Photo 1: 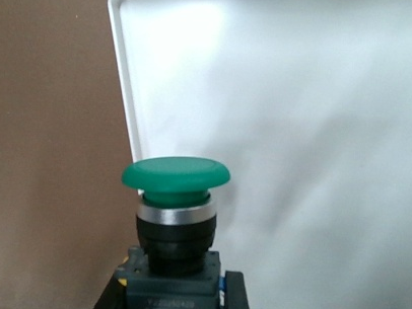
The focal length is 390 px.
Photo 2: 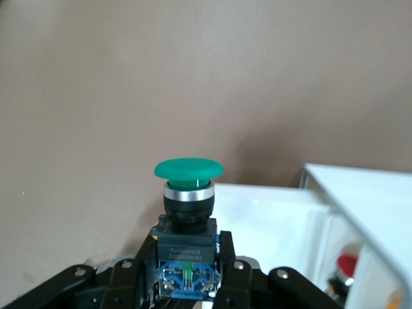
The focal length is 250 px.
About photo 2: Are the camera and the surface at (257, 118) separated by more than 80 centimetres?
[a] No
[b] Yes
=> [a] No
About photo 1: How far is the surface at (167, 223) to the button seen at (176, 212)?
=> 0.5 centimetres.
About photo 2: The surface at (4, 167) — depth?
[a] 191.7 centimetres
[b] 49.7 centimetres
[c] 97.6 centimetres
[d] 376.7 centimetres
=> [b] 49.7 centimetres
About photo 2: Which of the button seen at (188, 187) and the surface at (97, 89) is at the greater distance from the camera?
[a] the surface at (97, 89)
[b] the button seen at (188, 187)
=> [a] the surface at (97, 89)
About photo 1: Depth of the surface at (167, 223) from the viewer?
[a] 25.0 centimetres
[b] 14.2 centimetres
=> [b] 14.2 centimetres
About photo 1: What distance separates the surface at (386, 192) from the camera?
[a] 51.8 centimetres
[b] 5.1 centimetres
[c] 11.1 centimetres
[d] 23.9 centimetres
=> [d] 23.9 centimetres
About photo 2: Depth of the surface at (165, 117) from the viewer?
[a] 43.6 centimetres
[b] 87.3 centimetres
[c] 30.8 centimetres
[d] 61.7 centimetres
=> [a] 43.6 centimetres
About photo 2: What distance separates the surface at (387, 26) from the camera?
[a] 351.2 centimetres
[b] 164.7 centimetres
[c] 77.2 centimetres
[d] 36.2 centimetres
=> [d] 36.2 centimetres
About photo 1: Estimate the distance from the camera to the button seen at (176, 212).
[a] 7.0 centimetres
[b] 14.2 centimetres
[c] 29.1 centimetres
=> [b] 14.2 centimetres
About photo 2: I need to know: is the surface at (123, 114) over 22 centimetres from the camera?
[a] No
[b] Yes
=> [b] Yes
